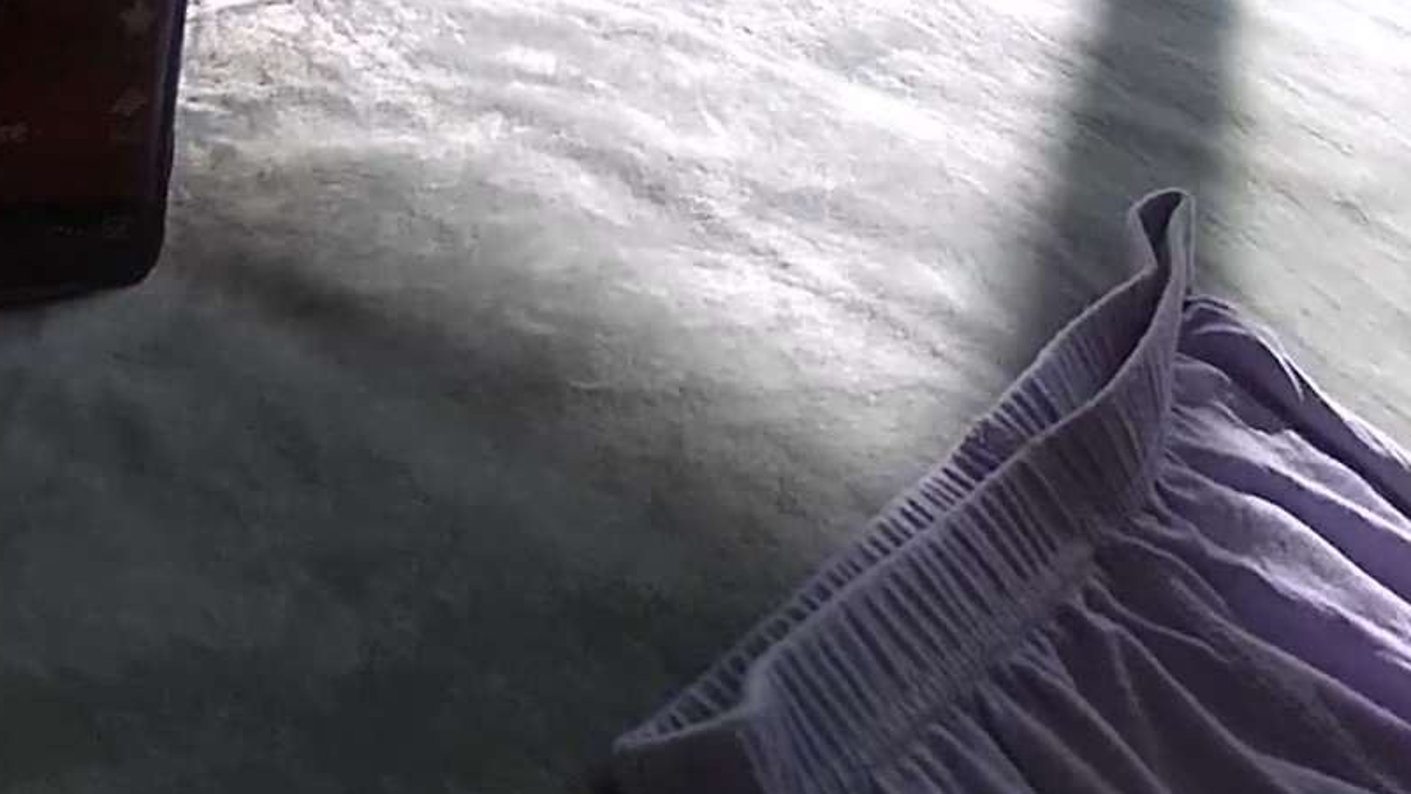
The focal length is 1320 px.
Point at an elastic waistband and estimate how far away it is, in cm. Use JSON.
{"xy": [778, 743], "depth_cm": 16.9}
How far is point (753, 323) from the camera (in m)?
0.250
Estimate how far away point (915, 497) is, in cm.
22.2
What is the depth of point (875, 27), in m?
0.356
